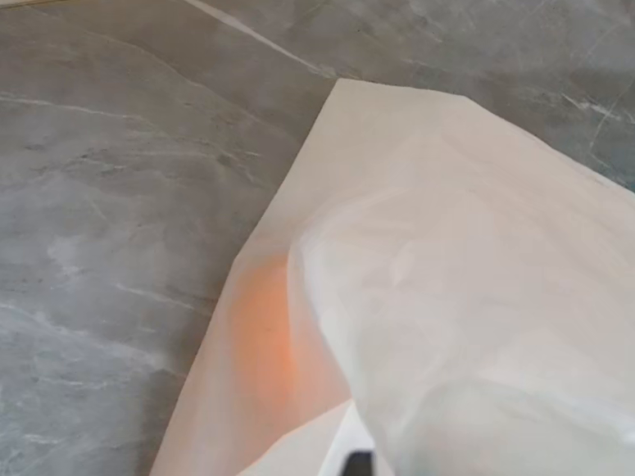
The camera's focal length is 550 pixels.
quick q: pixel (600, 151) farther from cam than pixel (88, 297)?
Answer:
Yes
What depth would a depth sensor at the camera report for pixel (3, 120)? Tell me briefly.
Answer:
Depth: 31.2 cm.
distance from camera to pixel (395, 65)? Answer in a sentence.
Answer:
Its depth is about 40.0 cm.
